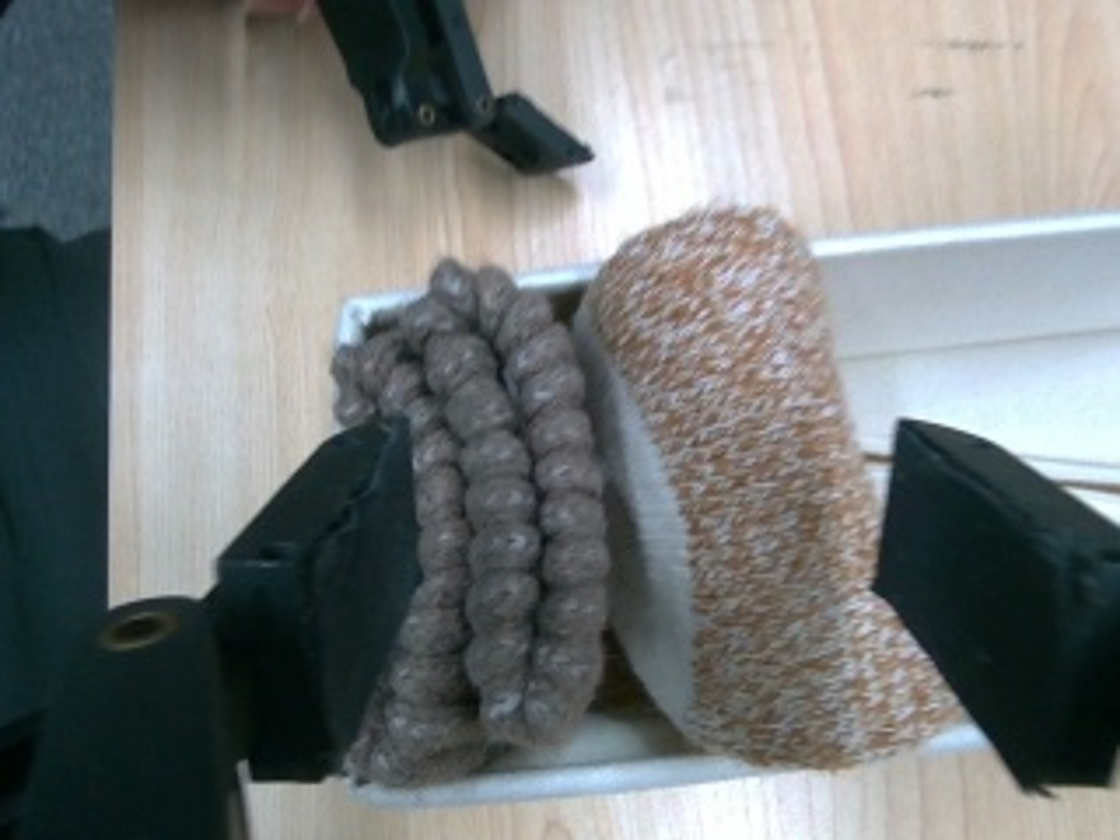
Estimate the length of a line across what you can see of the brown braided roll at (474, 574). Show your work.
Actual size ≈ 9.3 cm
Endpoints: (463, 270), (481, 760)
Size in the image = √((481 − 463)² + (760 − 270)²) = 490 px
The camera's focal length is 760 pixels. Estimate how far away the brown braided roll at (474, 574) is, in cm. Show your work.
Distance = focal length × actual size / size in the image = 760 × 9.3 / 490 = 14.4 cm
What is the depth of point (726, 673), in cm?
13.2
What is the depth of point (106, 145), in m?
0.925
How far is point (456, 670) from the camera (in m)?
0.141
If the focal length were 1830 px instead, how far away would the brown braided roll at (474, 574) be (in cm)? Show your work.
Distance = focal length × actual size / size in the image = 1830 × 9.3 / 490 = 34.7 cm
